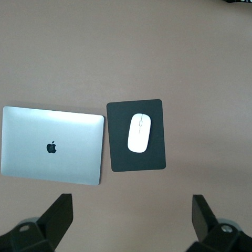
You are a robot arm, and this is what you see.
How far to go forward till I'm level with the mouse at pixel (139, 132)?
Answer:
42.7 cm or so.
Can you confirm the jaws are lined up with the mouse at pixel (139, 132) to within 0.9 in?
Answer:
Yes.
